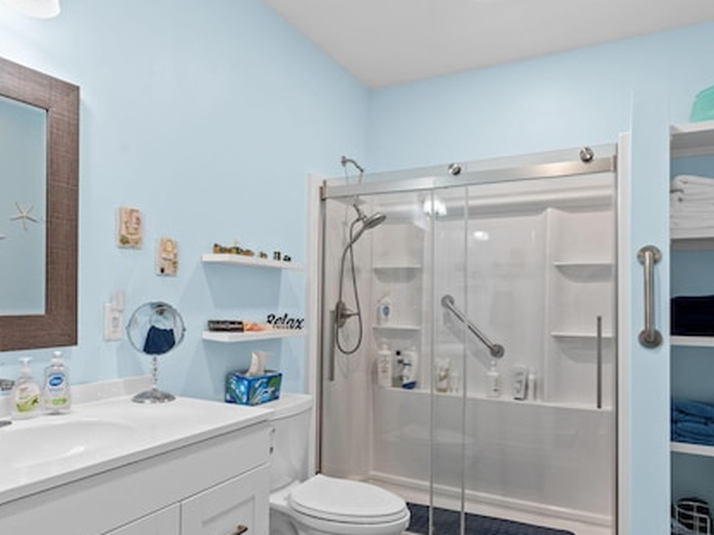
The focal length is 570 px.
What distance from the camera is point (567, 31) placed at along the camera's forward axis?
3007mm

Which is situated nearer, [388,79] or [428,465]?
[428,465]

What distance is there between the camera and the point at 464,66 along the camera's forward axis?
3.38 m

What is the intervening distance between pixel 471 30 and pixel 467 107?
21.5 inches

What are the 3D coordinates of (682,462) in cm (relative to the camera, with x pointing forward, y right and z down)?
(279, 153, 93)

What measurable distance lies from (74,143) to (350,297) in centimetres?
168

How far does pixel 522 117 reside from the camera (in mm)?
3292

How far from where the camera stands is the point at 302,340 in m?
2.90

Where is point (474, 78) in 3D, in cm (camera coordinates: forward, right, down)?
(342, 66, -108)

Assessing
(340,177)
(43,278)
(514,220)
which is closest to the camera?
(43,278)

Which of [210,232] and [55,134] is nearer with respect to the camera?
[55,134]

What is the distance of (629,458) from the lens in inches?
87.9

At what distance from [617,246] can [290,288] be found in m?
1.44

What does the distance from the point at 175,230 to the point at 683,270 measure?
235 centimetres

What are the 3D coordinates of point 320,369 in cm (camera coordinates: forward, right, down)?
(300, -20, 55)

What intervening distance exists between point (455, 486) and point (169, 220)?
186 cm

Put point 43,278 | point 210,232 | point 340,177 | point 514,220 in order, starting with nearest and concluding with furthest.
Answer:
point 43,278
point 210,232
point 514,220
point 340,177

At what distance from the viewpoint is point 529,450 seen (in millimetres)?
2837

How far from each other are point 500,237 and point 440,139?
0.97m

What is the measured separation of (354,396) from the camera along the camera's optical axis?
119 inches

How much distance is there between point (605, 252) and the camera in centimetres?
254

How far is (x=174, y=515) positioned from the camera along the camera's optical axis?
1.30 meters

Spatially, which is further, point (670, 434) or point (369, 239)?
point (369, 239)
